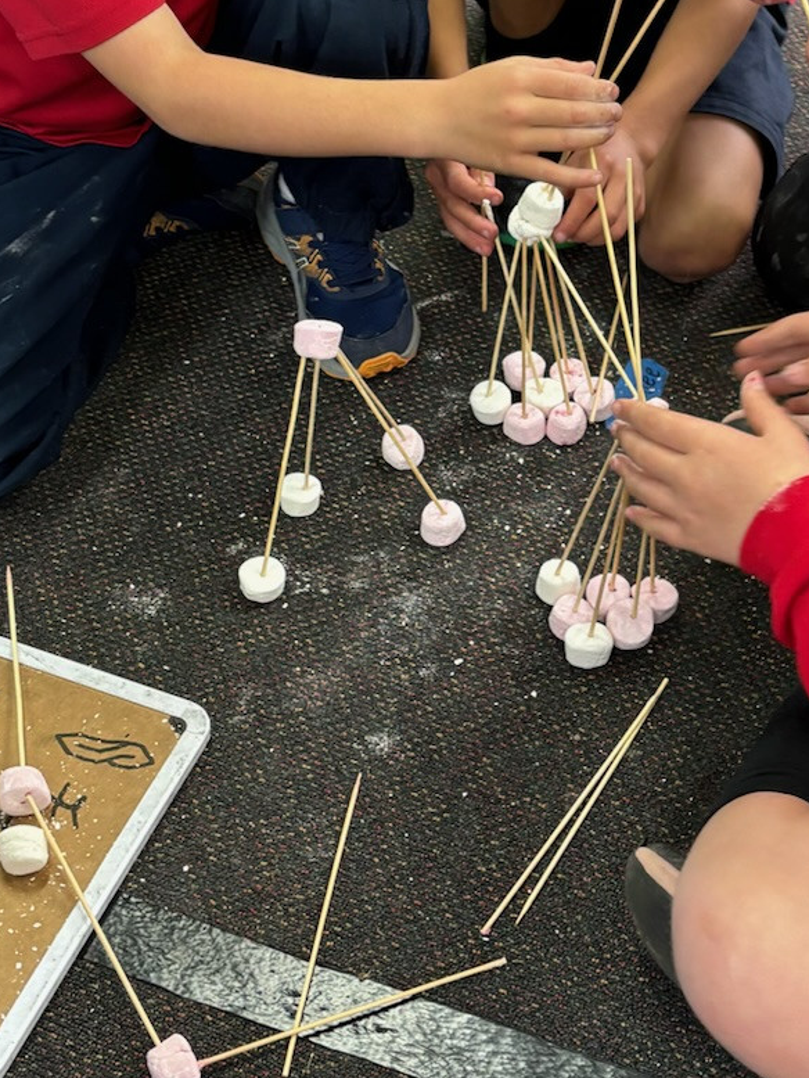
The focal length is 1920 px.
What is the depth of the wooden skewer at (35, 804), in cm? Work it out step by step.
Endpoints: (7, 567), (156, 1043)
Real size ≈ 36.5 cm
Size in pixels = √((156 − 7)² + (1043 − 567)²) = 499 px
Distance from the camera = focal length × real size / size in pixels = 1920 × 36.5 / 499 = 140.4 cm
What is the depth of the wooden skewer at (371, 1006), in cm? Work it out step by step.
Endpoints: (201, 1062), (506, 965)
Real size ≈ 22.5 cm
Size in pixels = √((506 − 201)² + (1062 − 965)²) = 320 px
Distance from the camera = focal length × real size / size in pixels = 1920 × 22.5 / 320 = 135.0 cm
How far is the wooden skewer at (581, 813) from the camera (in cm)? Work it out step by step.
Endpoints: (667, 677), (516, 921)
Real size ≈ 21.9 cm
Size in pixels = √((667 − 516)² + (921 − 677)²) = 287 px
Distance from the camera = focal length × real size / size in pixels = 1920 × 21.9 / 287 = 146.5 cm
